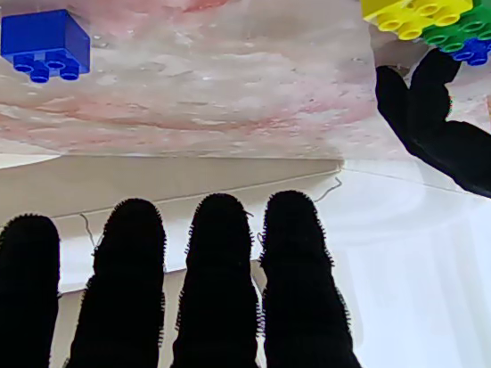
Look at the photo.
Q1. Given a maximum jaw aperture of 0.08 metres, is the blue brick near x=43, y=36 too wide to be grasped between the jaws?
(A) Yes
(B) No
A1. (B)

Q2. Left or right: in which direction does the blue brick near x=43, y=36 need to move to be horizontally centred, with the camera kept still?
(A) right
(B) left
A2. (A)

